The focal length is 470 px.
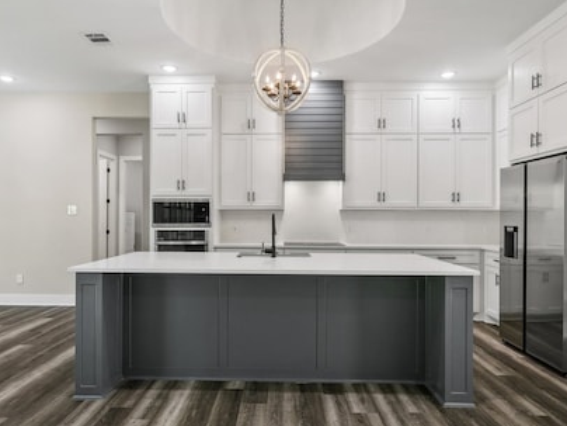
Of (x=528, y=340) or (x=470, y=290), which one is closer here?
(x=470, y=290)

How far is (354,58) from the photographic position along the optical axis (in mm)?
4901

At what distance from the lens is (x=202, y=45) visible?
4616mm

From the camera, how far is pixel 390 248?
5483 millimetres

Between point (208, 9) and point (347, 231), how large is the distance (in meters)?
3.07

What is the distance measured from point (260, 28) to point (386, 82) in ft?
5.87

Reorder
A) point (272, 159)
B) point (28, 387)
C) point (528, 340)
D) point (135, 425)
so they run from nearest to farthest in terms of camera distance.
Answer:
point (135, 425), point (28, 387), point (528, 340), point (272, 159)

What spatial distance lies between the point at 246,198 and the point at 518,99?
9.94ft

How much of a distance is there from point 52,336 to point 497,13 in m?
4.98

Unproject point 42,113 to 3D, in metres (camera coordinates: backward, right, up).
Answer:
(-6.25, -3.25, 1.34)

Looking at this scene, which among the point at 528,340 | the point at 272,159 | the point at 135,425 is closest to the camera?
the point at 135,425

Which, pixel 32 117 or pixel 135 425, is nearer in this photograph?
pixel 135 425

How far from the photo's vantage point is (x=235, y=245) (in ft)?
17.9

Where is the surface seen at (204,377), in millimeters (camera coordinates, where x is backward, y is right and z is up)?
(-3401, -580, -1198)

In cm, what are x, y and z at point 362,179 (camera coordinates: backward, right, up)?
(-575, 96, 41)

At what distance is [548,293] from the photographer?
381 cm

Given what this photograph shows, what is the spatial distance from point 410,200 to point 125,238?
17.3 feet

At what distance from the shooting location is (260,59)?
3.31 meters

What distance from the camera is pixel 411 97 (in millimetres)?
5772

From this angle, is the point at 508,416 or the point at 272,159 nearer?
the point at 508,416

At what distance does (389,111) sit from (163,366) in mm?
3967

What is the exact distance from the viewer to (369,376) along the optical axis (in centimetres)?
340

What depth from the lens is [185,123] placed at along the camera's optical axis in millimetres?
5451
